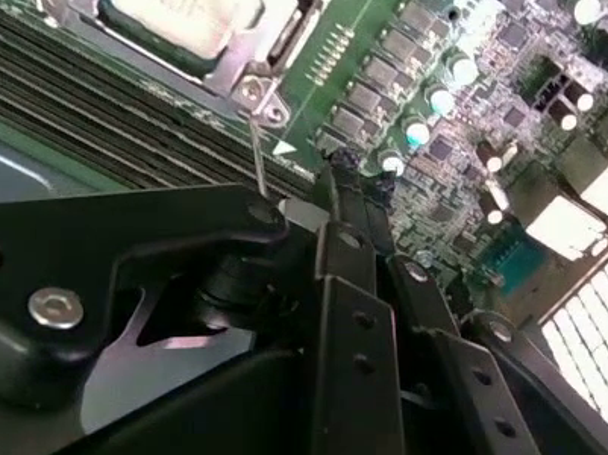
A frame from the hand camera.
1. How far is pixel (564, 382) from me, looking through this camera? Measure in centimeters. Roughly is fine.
Approximately 11 centimeters.
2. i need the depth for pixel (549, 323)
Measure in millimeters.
Pixel (549, 323) sits about 214 millimeters away.
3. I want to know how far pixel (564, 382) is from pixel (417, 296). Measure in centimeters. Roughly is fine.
Around 3 centimeters.
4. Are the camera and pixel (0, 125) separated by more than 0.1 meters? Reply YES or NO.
YES.
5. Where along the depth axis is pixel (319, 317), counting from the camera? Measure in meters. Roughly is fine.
Estimated at 0.09 meters.
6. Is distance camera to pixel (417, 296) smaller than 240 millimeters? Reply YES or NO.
YES.
